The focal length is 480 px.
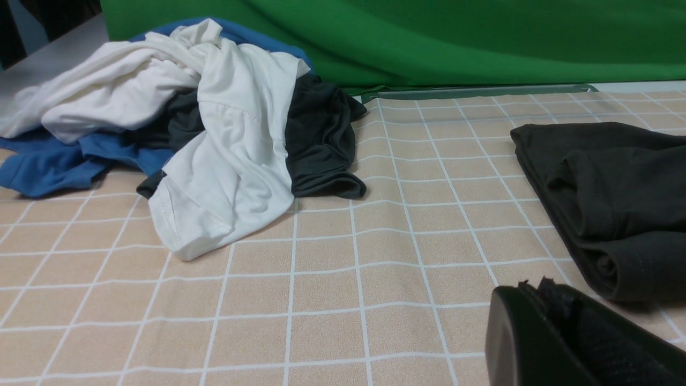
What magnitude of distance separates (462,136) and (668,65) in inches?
12.79

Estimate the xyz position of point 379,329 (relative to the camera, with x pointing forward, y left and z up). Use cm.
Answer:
(30.0, -2.2, -8.1)

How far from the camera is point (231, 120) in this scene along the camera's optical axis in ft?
1.45

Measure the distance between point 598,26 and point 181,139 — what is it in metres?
0.51

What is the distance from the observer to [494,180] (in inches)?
17.38

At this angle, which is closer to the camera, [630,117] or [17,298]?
[17,298]

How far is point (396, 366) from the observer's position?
0.28m

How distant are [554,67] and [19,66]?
0.80 meters

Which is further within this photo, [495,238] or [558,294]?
[495,238]

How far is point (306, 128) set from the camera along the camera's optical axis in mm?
490

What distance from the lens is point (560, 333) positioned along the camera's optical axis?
0.312 ft

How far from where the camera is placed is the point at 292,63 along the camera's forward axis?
0.50 metres

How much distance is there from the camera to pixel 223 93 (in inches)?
17.92

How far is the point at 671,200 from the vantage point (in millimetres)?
357

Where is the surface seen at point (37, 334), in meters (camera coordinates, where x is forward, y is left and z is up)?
(0.307, 0.194, -0.086)

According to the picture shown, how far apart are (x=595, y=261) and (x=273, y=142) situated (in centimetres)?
28.0

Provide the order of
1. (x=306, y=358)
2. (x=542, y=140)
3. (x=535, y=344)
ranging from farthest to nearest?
(x=542, y=140), (x=306, y=358), (x=535, y=344)

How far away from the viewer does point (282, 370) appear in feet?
0.91

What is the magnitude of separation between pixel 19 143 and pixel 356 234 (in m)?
0.38

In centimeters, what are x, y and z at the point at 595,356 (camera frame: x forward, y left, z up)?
(8.9, -4.6, -2.9)

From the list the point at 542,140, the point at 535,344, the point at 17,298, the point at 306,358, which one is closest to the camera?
the point at 535,344

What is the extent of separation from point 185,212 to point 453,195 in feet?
0.74
